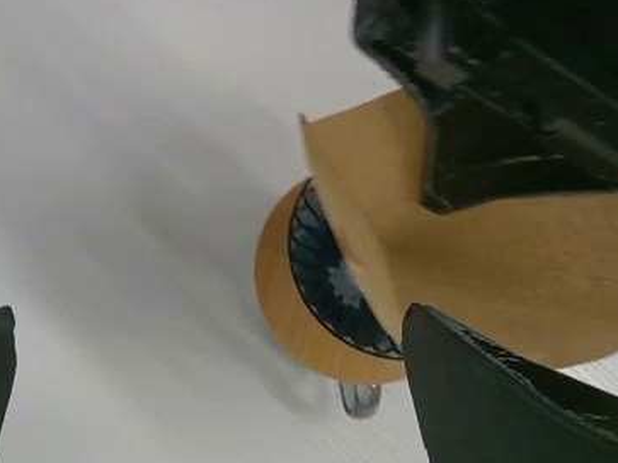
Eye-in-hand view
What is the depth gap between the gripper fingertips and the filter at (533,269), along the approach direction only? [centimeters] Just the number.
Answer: 6.5
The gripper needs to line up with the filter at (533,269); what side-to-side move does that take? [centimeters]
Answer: right: 11.9
